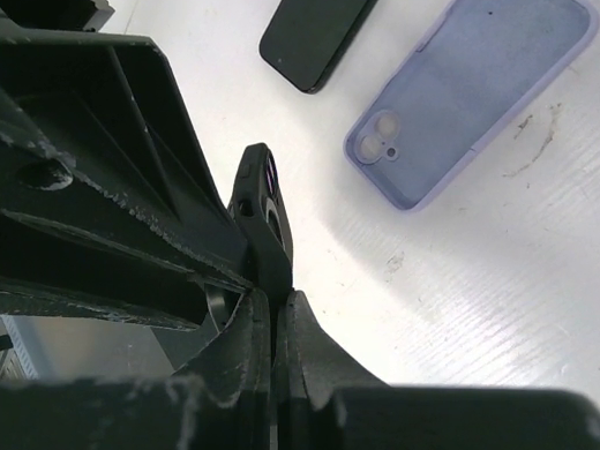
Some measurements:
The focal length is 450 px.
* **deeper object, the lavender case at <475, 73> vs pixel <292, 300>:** the lavender case at <475, 73>
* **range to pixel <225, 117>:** 409 mm
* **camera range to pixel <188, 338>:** 464 mm
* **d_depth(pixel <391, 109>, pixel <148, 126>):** 178 mm
